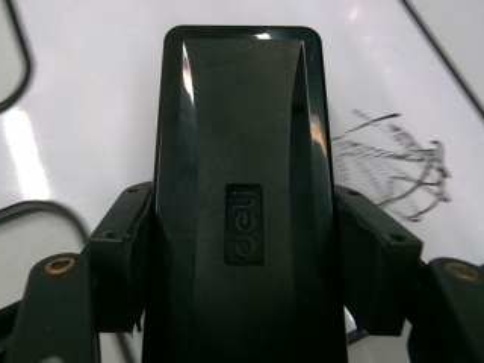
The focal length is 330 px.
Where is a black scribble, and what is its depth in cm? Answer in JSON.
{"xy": [395, 170], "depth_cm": 12.5}
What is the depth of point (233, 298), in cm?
6.8
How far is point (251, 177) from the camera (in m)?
0.077
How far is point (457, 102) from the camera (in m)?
0.135
